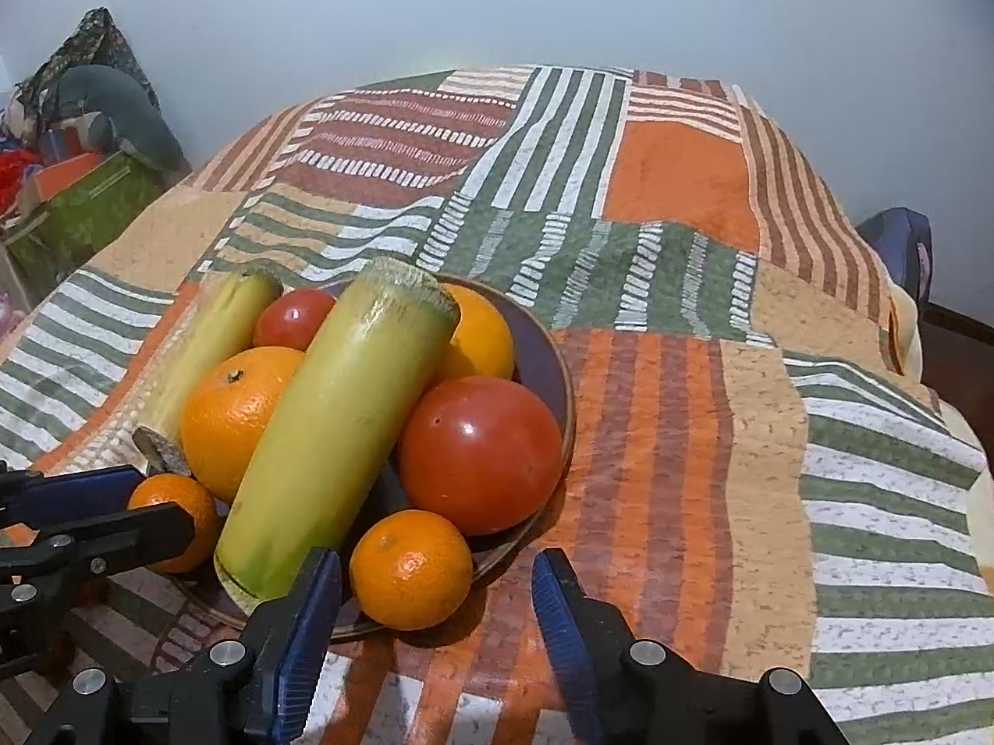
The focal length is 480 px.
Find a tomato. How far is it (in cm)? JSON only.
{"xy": [292, 320], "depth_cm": 20.4}
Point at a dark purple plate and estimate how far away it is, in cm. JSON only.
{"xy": [540, 362], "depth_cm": 19.2}
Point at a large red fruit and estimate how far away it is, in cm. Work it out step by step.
Pixel: (479, 443)
Edges: (411, 416), (552, 491)
Apparent size = √((552 - 411)² + (491 - 416)²) = 160 px
Actual size ≈ 4.7 cm
Depth = focal length · actual size / apparent size = 480 · 4.7 / 160 = 14.1 cm
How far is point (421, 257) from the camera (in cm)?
28.6
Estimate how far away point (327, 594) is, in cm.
10.4
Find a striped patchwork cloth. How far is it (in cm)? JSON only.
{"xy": [774, 499], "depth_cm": 14.3}
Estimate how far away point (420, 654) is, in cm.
13.7
